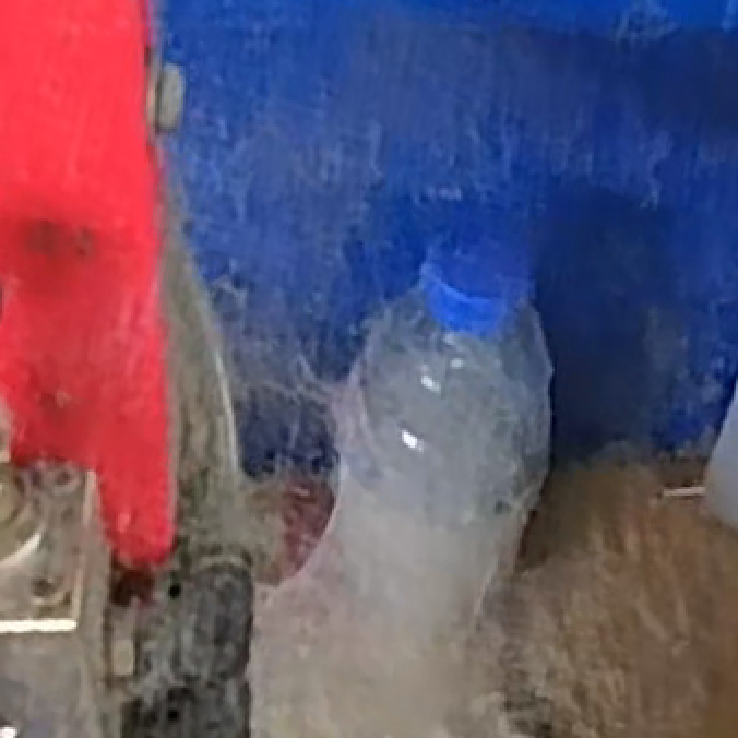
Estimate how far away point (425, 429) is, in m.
0.549
